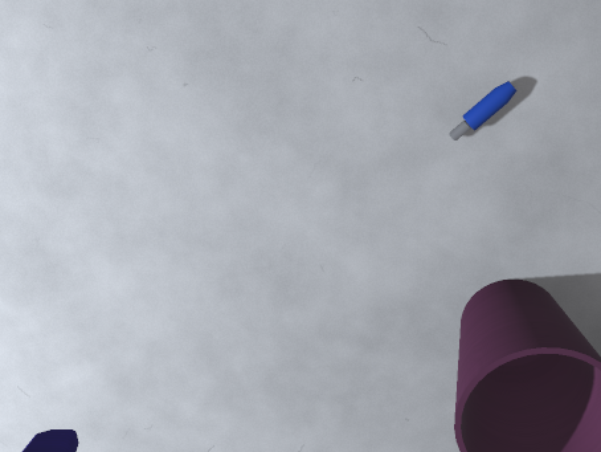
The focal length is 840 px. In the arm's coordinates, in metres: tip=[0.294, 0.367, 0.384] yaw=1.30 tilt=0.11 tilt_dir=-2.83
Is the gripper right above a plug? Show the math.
Plug: pixel (483, 109)
Spot straight below the gripper: (383, 63)
Gap right in the picture ≈ 0.050 m
Gap up in the picture ≈ -0.022 m
Picture right, in the arm's axes = (cos(yaw), sin(yaw)) = (cos(1.30), sin(1.30)) = (0.267, 0.964)
Picture up, in the arm's axes = (-sin(yaw), cos(yaw)) = (-0.964, 0.267)
Move = gap right × picture right + gap up × picture up = 0.050 × (0.267, 0.964) + (-0.022) × (-0.964, 0.267) = (0.035, 0.042) m
New position = tip + move = (0.294, 0.367) + (0.035, 0.042) = (0.329, 0.409) m
Distance to move = √(0.035² + 0.042²) = 0.055 m
Lined up (within 0.02 m)? 0.055 ≥ 0.02, so no
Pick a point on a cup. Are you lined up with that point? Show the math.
Cup: pixel (534, 393)
Spot straight below the gripper: (383, 63)
Gap right in the picture ≈ 0.080 m
Gap up in the picture ≈ -0.172 m
Picture right, in the arm's axes = (cos(yaw), sin(yaw)) = (cos(1.30), sin(1.30)) = (0.267, 0.964)
Picture up, in the arm's axes = (-sin(yaw), cos(yaw)) = (-0.964, 0.267)
Move = gap right × picture right + gap up × picture up = 0.080 × (0.267, 0.964) + (-0.172) × (-0.964, 0.267) = (0.187, 0.031) m
New position = tip + move = (0.294, 0.367) + (0.187, 0.031) = (0.481, 0.398) m
Distance to move = √(0.187² + 0.031²) = 0.190 m
Lined up (within 0.02 m)? 0.190 ≥ 0.02, so no
